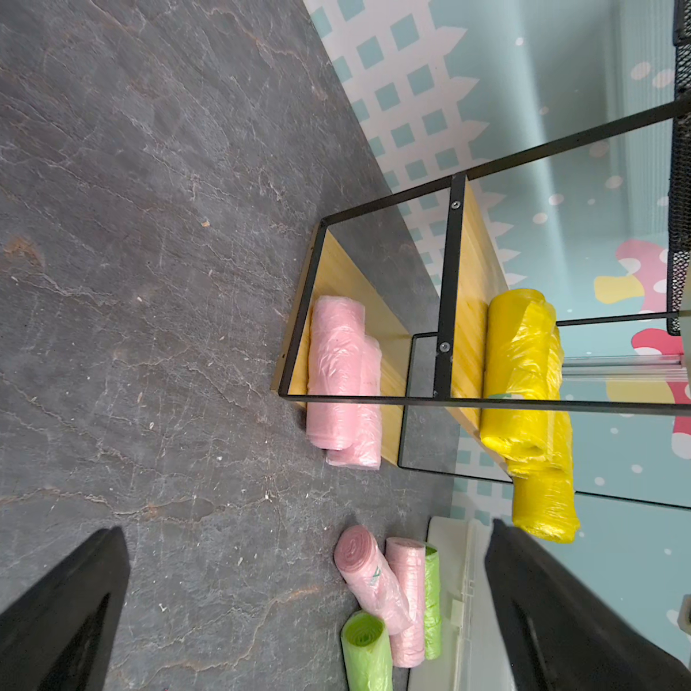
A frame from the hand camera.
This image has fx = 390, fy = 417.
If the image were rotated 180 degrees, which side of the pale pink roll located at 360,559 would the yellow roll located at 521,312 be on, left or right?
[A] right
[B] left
[B] left
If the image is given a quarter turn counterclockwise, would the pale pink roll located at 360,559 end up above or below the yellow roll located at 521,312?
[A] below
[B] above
[A] below
